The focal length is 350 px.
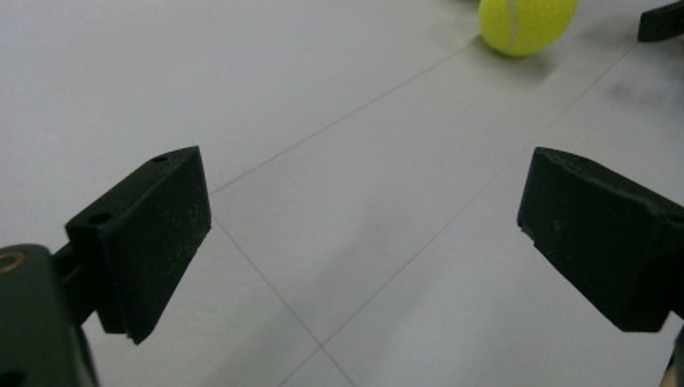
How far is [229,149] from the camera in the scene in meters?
0.197

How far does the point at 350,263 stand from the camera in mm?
164

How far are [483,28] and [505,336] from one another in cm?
23.1

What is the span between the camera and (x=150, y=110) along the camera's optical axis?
209 mm

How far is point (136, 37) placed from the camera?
0.819 ft

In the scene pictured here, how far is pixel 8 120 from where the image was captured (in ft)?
0.638

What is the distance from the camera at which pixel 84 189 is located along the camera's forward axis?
0.570 ft

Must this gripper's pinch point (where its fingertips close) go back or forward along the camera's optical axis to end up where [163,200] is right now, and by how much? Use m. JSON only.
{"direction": "back", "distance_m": 0.032}

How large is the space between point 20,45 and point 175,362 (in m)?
0.244

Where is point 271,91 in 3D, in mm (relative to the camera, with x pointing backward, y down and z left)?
(-229, -67, 46)

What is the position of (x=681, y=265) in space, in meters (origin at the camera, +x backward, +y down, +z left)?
(-0.062, 0.013, -0.060)

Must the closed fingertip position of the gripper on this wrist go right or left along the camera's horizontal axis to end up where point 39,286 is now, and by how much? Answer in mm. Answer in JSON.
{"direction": "left", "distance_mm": 51}

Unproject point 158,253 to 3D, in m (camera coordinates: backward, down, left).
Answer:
(-0.074, 0.013, 0.039)

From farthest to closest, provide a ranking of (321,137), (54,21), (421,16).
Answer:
1. (421,16)
2. (54,21)
3. (321,137)

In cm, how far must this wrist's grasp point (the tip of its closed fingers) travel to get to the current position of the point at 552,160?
5.2

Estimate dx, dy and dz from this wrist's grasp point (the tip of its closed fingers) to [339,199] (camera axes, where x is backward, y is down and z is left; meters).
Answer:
(-0.077, 0.008, 0.006)

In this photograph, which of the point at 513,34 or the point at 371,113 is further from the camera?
the point at 513,34

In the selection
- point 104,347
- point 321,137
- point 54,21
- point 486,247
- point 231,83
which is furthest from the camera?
point 54,21

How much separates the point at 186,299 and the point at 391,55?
8.66 inches

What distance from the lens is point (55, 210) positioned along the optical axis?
0.542ft

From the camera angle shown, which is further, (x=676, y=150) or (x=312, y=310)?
(x=676, y=150)

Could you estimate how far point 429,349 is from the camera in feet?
0.483

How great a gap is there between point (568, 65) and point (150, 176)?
1.104 feet

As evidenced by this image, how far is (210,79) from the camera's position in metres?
0.231

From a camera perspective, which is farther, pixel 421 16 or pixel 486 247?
pixel 421 16

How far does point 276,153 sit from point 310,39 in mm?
121
